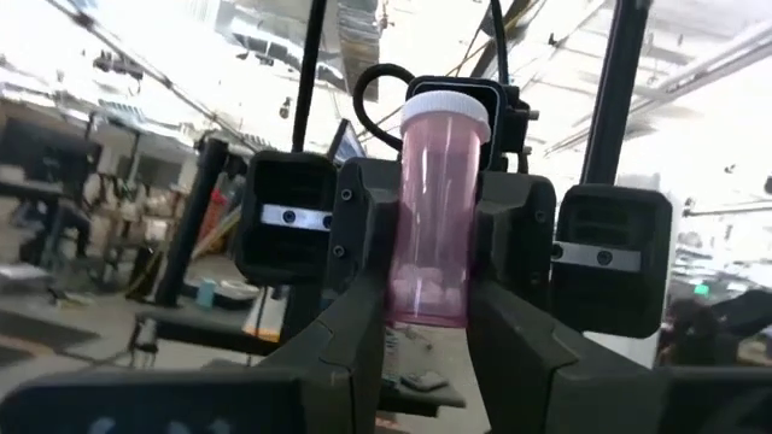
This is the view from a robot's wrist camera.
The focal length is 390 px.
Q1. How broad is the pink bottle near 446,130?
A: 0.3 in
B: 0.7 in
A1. B

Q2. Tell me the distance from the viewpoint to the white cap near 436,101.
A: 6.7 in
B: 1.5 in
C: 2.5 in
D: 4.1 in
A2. D

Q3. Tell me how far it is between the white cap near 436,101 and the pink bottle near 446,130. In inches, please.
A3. 0.3 in

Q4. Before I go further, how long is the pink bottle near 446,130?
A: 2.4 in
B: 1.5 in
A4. A

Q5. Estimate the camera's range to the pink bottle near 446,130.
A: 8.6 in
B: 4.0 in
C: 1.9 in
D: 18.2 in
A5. B

